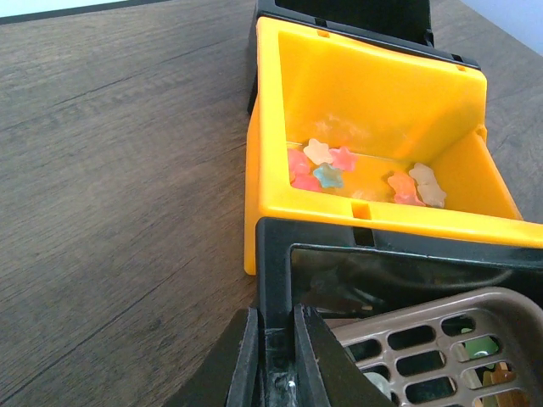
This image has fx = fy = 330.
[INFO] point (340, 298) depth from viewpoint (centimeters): 14.2
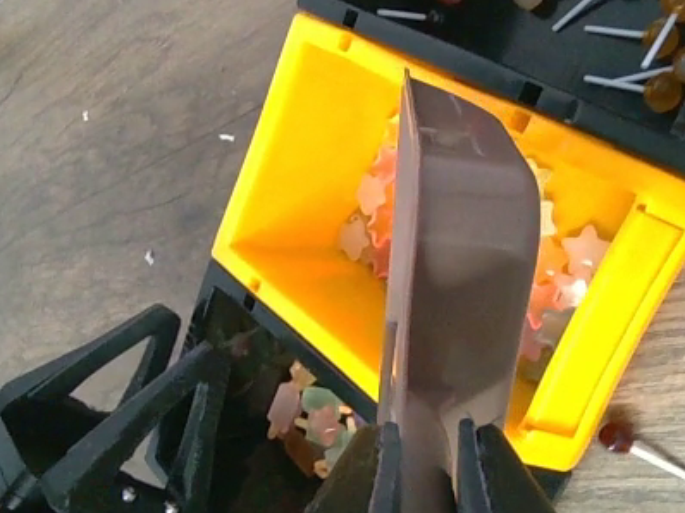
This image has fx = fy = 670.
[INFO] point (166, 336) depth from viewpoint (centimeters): 33.1
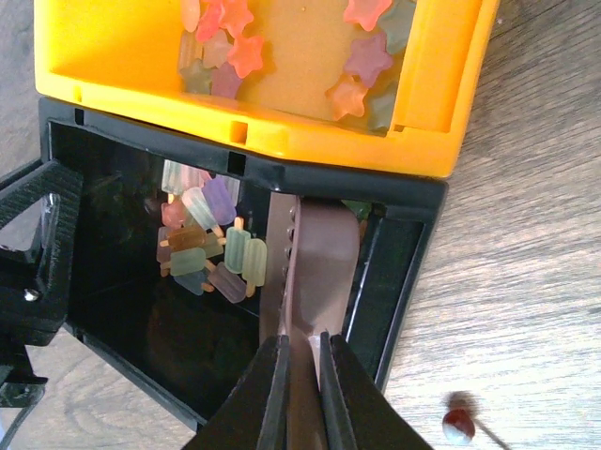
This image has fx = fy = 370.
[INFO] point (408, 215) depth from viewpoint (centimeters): 11.5
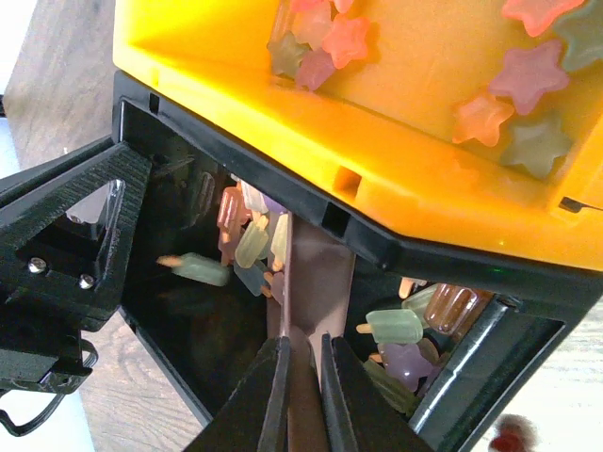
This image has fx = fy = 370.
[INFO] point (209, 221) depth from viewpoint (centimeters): 20.9
